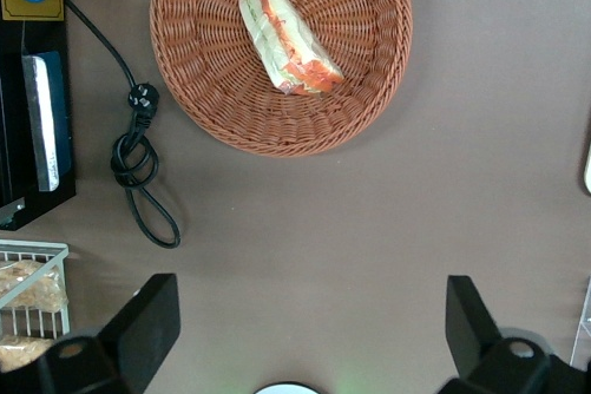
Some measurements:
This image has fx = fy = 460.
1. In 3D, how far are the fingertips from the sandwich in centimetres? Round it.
34 centimetres
